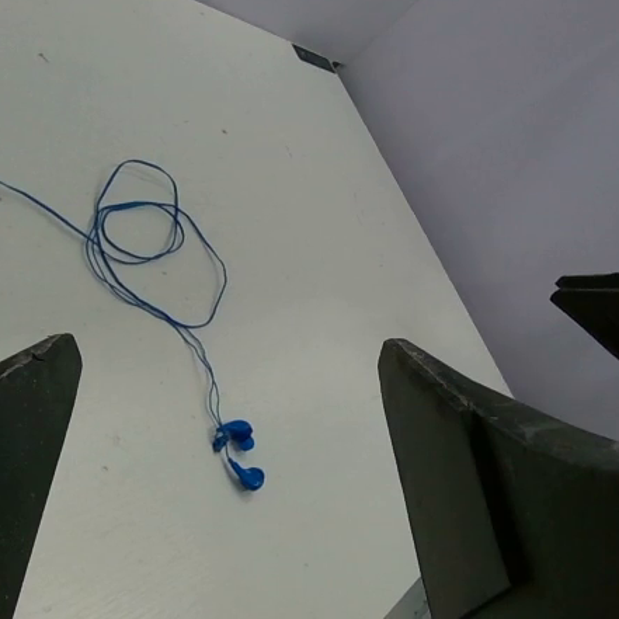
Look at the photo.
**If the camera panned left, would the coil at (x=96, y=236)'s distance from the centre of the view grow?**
no

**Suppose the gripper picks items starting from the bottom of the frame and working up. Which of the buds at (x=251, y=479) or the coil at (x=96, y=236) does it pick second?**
the coil

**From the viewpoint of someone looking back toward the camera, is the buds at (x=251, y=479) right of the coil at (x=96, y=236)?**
no

